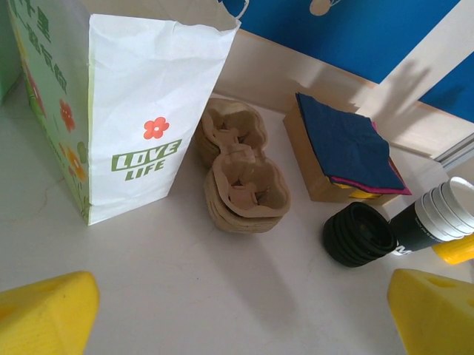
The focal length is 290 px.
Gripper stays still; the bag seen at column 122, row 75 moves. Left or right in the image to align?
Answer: right
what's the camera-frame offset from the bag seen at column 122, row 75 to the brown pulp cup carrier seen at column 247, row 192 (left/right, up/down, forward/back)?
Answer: right: 3.7 inches, down: 3.6 inches and forward: 9.0 inches
